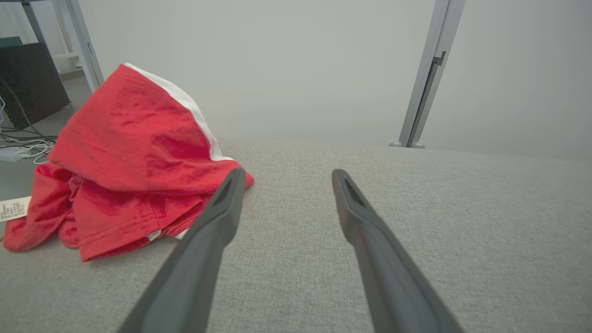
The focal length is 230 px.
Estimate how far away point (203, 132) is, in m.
0.248
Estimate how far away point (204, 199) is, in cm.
23.3
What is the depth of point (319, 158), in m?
0.358
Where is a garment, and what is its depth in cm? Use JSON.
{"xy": [125, 157], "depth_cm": 19.1}
